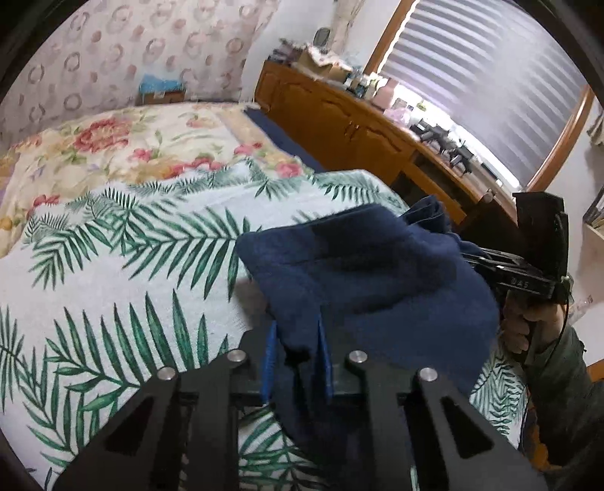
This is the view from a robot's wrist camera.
**Tell me whether the spot at pixel x=112, y=258 is closer to the camera than the spot at pixel x=285, y=213. (yes/no)**
Yes

**In this picture, how far from the camera is the spot at pixel x=370, y=163, in meters? Use a full sentence.**
Measured from the camera, the spot at pixel x=370, y=163 is 1.211 metres away.

**Estimate the true distance between the spot at pixel x=285, y=213 and the spot at pixel x=367, y=93. Give it in meters. Use a full sentence.**
The 3D distance between the spot at pixel x=285, y=213 and the spot at pixel x=367, y=93 comes to 1.616 metres.

**what depth is the spot at pixel x=105, y=276 at
Give it in meters. Use a full sentence.**
The spot at pixel x=105, y=276 is at a depth of 0.114 metres.

**Where along the depth axis is the spot at pixel x=340, y=204, counting from the camera, in meters? Use a full sentence.**
The spot at pixel x=340, y=204 lies at roughly 0.254 metres from the camera.

